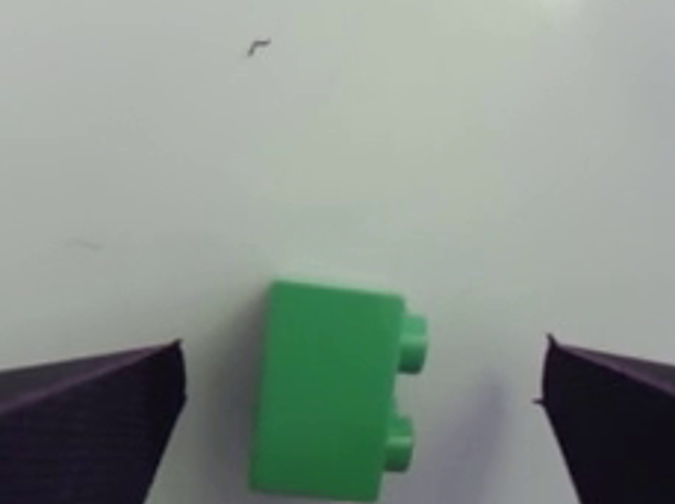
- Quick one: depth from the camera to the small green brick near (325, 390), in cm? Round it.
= 9
